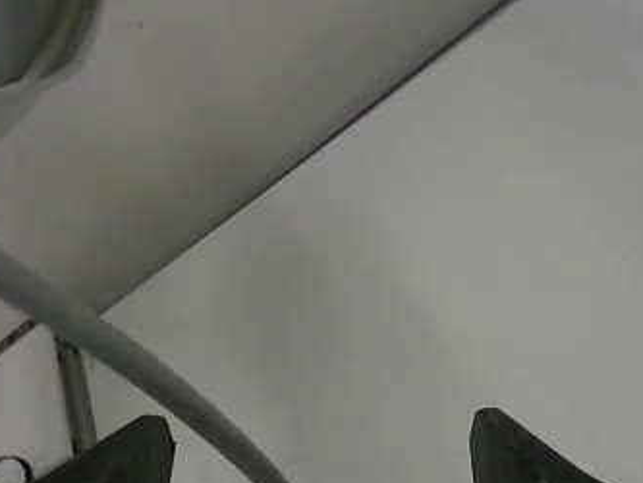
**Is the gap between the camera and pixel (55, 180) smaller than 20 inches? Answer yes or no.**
No

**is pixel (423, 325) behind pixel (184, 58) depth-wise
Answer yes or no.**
No

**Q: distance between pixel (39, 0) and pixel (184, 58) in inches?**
20.8

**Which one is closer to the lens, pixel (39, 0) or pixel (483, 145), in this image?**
pixel (39, 0)

